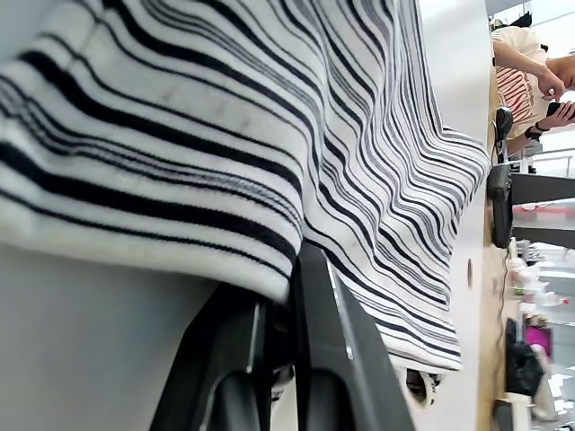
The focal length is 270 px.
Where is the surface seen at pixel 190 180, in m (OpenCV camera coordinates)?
(-0.022, -0.012, 0.063)

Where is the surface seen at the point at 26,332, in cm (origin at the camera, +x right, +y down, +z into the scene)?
(-5.8, 2.3, 6.1)

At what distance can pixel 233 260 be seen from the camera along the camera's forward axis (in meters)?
0.062

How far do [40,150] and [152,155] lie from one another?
0.96 inches

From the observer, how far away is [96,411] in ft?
0.228

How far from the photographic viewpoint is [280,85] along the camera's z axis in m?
0.073

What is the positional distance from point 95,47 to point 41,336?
0.229 feet

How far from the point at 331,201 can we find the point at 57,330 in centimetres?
9.1

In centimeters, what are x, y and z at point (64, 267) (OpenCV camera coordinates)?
(-5.2, 0.8, 6.4)

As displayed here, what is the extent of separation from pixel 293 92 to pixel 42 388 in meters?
0.096

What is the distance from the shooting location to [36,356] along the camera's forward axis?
0.062 meters

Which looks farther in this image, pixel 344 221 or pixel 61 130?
pixel 344 221

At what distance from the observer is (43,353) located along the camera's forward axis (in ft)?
0.205

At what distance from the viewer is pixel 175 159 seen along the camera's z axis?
63 millimetres

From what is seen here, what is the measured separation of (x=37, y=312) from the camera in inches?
2.44

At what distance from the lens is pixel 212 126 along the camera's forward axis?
65 mm

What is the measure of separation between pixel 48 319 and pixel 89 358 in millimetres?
14

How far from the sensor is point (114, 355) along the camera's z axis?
0.071m
